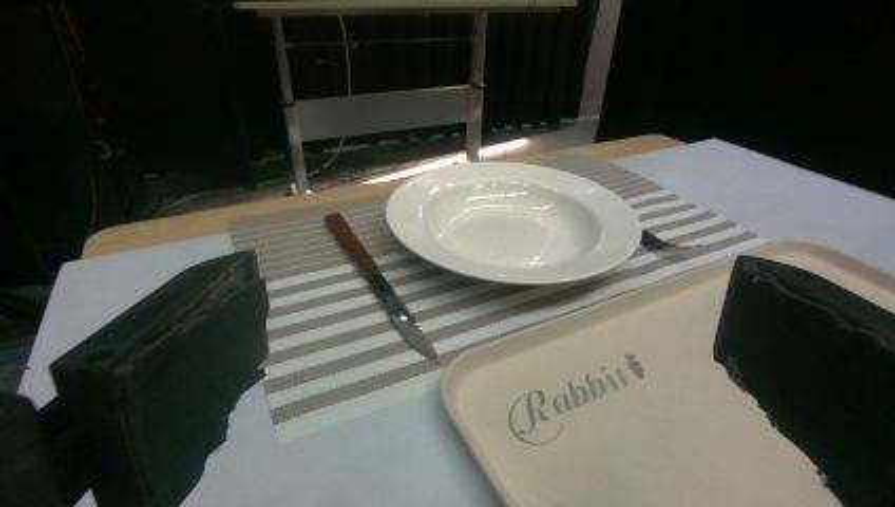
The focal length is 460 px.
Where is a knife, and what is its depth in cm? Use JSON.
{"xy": [402, 320], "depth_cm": 32.1}
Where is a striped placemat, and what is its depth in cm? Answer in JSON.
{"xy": [343, 366], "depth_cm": 28.6}
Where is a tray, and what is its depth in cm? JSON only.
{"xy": [604, 417], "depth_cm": 25.6}
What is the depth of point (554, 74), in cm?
263.1
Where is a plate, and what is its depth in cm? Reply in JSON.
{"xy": [511, 222], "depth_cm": 43.3}
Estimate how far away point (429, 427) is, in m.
0.250
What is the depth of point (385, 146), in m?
2.318
